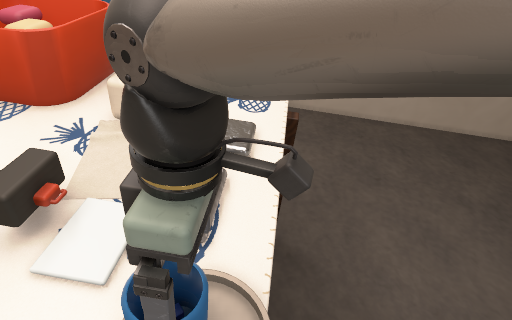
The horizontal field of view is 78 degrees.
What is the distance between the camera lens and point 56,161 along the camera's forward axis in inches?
24.12

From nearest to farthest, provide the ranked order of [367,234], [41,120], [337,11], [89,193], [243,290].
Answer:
[337,11] < [243,290] < [89,193] < [41,120] < [367,234]

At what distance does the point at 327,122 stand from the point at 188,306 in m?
2.314

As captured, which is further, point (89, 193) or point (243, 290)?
point (89, 193)

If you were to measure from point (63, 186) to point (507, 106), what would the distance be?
10.186 feet

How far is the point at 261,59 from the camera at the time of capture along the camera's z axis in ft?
0.419

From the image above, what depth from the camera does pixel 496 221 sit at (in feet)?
6.169

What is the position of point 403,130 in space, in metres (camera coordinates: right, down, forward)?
(1.235, -0.247, 2.670)

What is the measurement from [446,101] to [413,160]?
0.688 m

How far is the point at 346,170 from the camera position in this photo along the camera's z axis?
213.0 cm

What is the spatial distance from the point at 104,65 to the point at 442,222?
1.878m

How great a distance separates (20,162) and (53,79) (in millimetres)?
448

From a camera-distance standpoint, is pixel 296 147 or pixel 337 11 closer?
pixel 337 11

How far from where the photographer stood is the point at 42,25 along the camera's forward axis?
3.224 feet

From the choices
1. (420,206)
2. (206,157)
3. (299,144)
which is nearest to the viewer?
(206,157)

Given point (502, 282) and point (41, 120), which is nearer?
point (41, 120)

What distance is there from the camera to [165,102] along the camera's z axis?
0.183 metres

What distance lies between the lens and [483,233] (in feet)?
5.866

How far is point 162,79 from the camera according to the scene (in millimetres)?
166

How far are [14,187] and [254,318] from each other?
1.464 ft

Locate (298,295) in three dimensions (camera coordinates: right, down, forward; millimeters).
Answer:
(182, 580, 1366)

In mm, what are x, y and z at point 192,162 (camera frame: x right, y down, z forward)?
(-43, 2, 215)

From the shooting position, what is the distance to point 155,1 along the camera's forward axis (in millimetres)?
154
